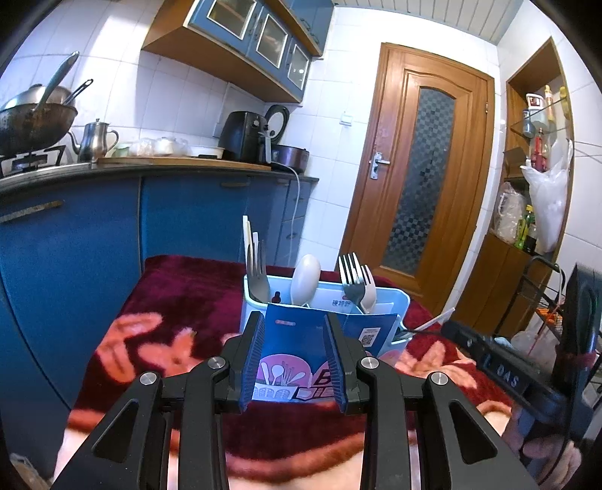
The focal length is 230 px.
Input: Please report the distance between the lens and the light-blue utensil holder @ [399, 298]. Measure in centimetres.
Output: Approx. 27.0 centimetres.
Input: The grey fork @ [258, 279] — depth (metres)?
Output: Approx. 0.216 metres.
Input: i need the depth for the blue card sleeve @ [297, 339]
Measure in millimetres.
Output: Approx. 184 millimetres.
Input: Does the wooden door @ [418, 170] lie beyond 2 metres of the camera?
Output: No.
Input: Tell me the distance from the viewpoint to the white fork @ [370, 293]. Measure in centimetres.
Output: Approx. 25.8 centimetres.
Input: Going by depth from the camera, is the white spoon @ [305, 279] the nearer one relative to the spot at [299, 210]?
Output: Yes.
